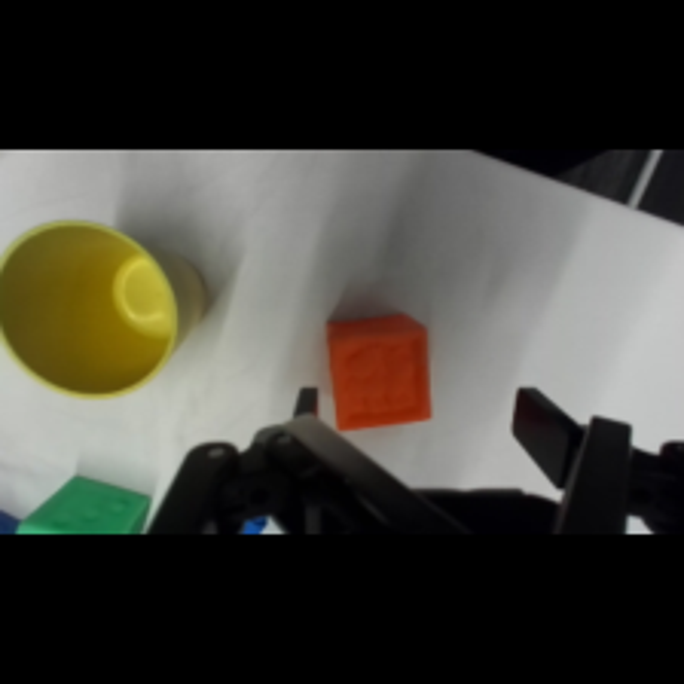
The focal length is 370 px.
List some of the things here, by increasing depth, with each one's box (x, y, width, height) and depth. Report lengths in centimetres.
orange block: [327, 315, 104, 116]; 20.4 cm
yellow cup: [0, 220, 205, 177]; 21.0 cm

